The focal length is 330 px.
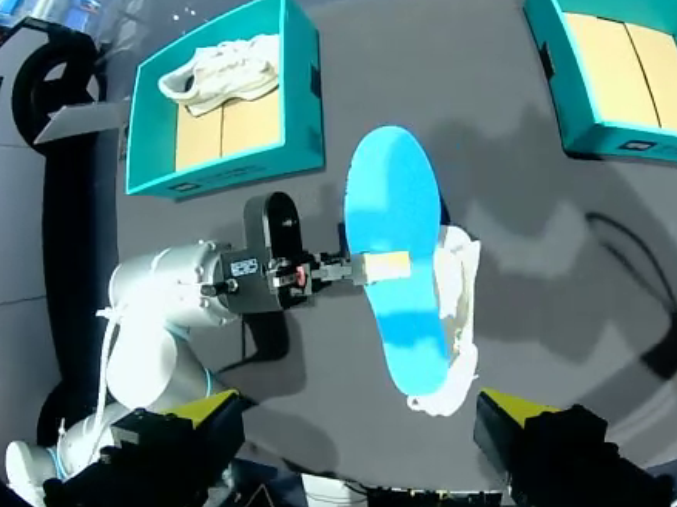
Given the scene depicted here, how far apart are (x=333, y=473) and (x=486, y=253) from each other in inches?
20.73

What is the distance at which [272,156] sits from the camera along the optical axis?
0.45 meters

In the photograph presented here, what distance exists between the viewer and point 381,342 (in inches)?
20.53

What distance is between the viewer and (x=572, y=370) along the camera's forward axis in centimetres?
40.7

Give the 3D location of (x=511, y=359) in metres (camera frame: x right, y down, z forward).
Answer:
(0.273, 0.166, 0.447)

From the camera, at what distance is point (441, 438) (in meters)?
0.49

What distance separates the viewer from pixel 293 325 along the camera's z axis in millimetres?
577

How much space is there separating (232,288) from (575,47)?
498 millimetres

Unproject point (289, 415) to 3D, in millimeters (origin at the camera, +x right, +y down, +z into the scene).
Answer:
(-103, 321, 592)

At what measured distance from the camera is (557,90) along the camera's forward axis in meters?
0.37

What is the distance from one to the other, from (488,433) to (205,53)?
0.66 metres

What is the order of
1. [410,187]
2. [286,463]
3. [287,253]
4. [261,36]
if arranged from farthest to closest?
1. [286,463]
2. [261,36]
3. [287,253]
4. [410,187]

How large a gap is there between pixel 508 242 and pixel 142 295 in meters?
0.50

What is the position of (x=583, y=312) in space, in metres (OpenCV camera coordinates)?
(0.383, 0.085, 0.401)

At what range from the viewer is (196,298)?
310 mm

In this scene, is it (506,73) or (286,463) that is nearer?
(506,73)

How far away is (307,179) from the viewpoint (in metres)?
0.55

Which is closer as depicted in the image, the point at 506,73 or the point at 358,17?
the point at 506,73

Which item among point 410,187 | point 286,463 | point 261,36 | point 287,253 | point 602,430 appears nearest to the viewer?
point 602,430

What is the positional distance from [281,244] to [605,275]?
47.9 cm

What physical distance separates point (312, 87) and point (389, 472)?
28.18 inches

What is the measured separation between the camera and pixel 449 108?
0.47m
